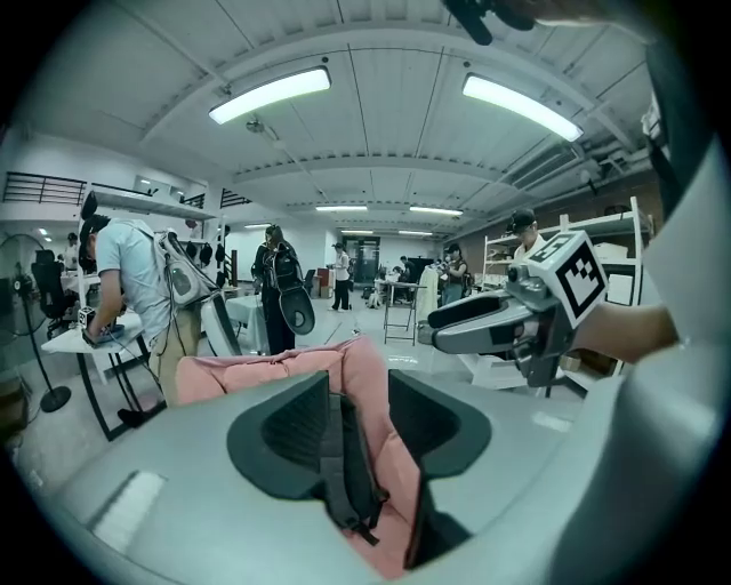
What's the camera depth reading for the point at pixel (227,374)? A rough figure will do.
Roughly 0.4 m
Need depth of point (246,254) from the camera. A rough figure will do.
Roughly 5.1 m
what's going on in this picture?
a fisheye view from a gripper holding a black strap attached to something pink, in a bright workshop-like room where several people are standing around and working.
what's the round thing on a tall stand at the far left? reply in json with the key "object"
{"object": "standing fan"}
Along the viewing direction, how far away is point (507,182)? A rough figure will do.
Roughly 2.1 m
